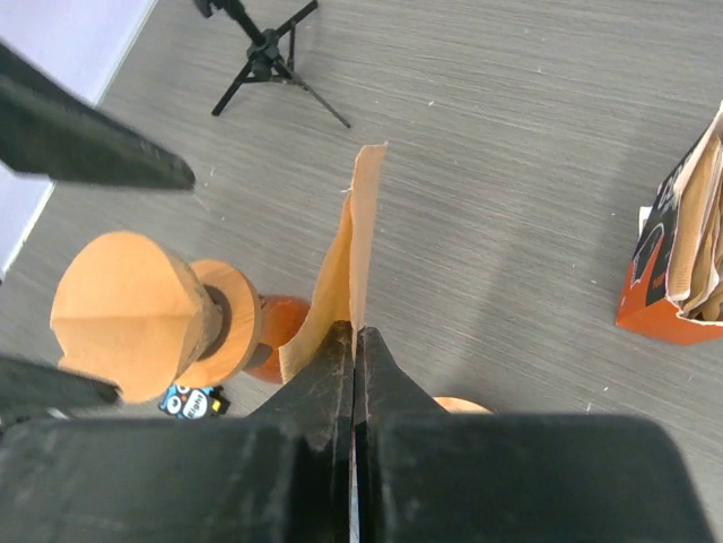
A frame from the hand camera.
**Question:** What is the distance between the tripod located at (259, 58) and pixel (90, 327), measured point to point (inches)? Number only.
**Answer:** 14

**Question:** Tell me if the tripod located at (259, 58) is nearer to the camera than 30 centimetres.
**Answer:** no

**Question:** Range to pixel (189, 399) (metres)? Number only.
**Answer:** 0.51

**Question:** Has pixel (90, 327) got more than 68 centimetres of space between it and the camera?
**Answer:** no

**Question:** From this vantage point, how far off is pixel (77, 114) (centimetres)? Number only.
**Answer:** 15

